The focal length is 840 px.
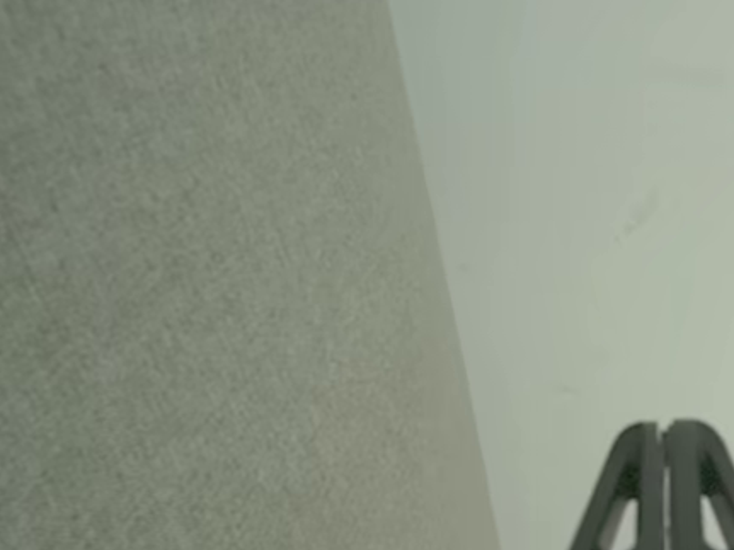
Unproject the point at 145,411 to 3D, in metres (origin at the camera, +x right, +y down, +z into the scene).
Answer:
(-0.044, 0.029, 0.195)

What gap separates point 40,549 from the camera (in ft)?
0.556

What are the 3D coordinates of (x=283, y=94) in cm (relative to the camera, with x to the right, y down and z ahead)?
(-2.2, -5.0, 25.9)

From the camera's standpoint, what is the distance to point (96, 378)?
183 mm

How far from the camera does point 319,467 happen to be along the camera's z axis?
263mm

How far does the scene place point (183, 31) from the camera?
215mm

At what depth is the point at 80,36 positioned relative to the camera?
185mm

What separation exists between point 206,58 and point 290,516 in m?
0.121

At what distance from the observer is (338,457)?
27.4cm

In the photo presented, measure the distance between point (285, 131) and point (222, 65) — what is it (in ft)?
0.107

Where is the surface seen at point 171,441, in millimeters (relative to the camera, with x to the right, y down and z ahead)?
(-41, 37, 203)

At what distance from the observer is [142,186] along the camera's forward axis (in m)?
0.198

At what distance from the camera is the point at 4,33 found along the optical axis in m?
0.168

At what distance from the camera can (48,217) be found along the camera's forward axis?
17.5cm
